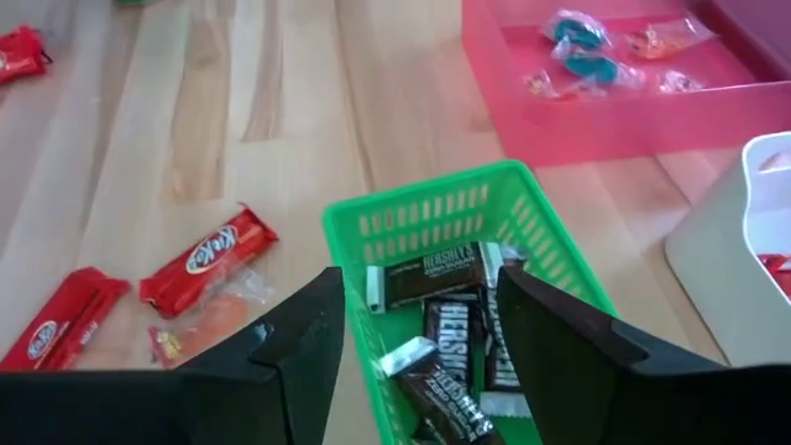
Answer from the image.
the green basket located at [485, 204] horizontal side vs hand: right
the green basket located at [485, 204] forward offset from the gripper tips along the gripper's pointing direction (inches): 5.0
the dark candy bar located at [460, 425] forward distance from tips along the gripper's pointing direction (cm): 4.0
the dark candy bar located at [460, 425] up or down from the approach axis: down
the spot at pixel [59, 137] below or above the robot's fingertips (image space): above
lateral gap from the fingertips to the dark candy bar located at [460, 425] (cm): 1.9 to the right
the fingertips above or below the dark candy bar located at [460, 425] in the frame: above
